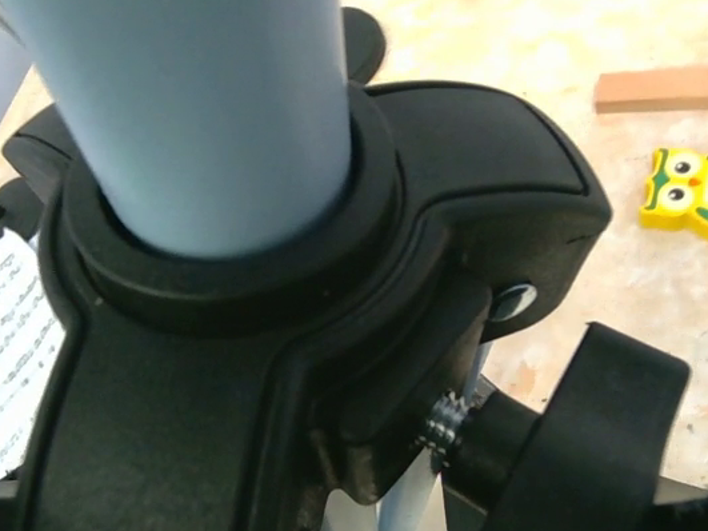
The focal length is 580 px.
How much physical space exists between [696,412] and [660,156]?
153 millimetres

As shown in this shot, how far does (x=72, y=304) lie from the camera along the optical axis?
78mm

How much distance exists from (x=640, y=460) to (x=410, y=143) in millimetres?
56

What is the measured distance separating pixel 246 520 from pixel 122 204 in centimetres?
4.1

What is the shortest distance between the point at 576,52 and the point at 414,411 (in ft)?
1.396

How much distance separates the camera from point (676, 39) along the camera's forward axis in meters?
0.405

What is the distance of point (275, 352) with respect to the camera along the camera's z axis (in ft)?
0.241

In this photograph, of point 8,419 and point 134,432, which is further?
point 8,419

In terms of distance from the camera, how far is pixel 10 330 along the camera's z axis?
52.0 centimetres

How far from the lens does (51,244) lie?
0.083m

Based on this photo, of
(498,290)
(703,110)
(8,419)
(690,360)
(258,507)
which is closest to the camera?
(258,507)

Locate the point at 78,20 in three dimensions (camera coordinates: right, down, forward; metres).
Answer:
(-0.025, -0.023, 0.053)

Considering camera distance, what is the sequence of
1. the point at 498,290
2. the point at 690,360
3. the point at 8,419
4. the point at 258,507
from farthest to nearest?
1. the point at 8,419
2. the point at 690,360
3. the point at 498,290
4. the point at 258,507

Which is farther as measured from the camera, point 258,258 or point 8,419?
point 8,419

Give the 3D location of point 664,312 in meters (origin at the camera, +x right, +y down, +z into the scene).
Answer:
(0.177, 0.027, 0.326)

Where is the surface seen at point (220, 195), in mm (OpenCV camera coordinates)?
(-16, -8, 68)

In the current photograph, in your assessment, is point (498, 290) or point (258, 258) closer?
point (258, 258)

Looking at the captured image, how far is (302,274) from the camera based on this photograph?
71mm

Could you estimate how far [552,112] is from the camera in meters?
0.418

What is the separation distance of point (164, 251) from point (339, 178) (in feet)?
0.081

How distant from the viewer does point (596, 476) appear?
68 millimetres

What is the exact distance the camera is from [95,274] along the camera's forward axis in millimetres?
75
